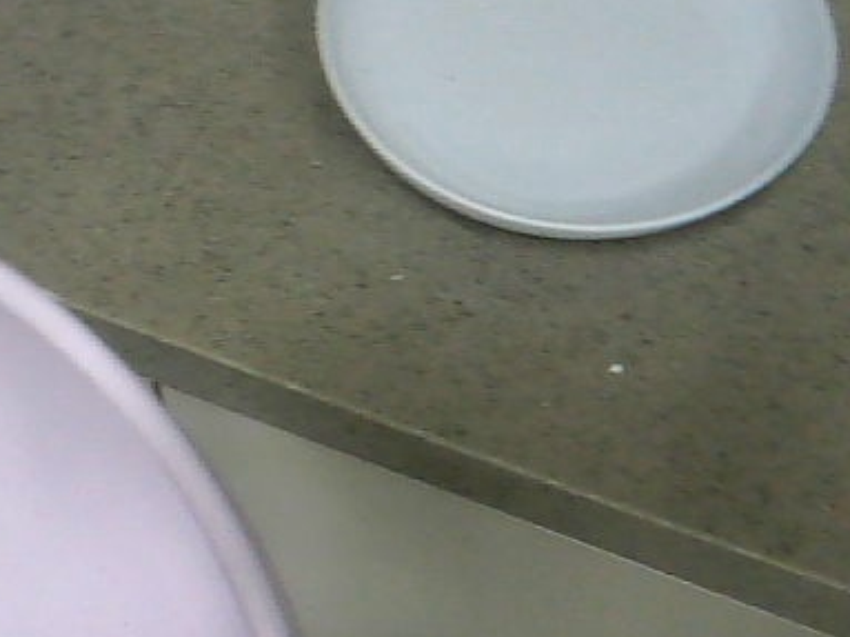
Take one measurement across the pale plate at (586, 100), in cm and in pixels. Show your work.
Actual size ≈ 20.9 cm
Endpoints: (336, 100), (833, 100)
Size in the image = 833 - 336 = 497 px
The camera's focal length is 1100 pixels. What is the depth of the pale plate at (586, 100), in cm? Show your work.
Distance = focal length · actual size / size in the image = 1100 · 20.9 / 497 = 46.3 cm
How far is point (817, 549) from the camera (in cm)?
38.2
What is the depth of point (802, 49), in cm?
47.7
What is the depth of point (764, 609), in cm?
39.4
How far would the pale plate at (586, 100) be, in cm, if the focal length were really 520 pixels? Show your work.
Distance = focal length · actual size / size in the image = 520 · 20.9 / 497 = 21.9 cm
